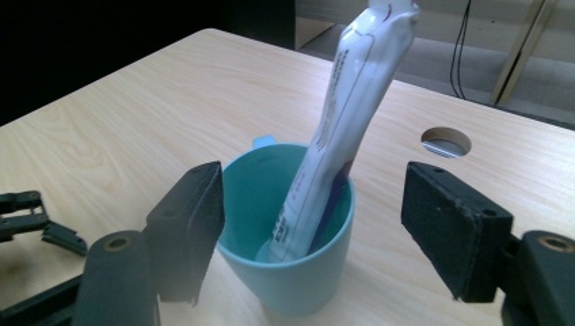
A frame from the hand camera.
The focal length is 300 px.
The spot at pixel x=153, y=184 has a depth from the camera of thirty-three centimetres.
The spot at pixel x=497, y=97 lies at roughly one hundred thirty centimetres from the camera.
The distance from the spot at pixel x=311, y=106 to the spot at pixel x=526, y=182 is twenty-five centimetres.
Weighing the spot at pixel x=311, y=106 against the spot at pixel x=529, y=31 for camera distance, the nearer is the spot at pixel x=311, y=106.
